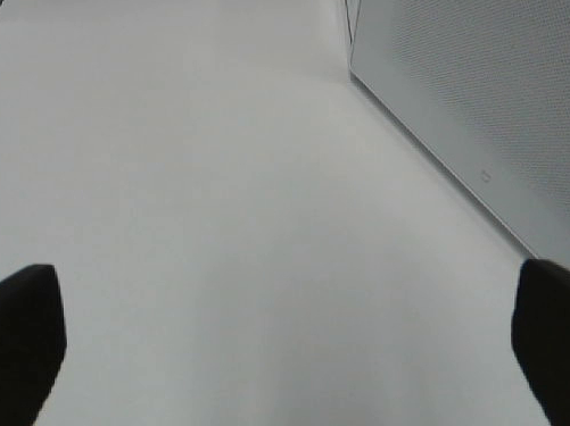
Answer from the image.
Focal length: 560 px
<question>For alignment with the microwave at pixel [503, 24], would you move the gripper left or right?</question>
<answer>Right</answer>
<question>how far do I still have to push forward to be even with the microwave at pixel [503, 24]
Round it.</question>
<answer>~25 centimeters</answer>
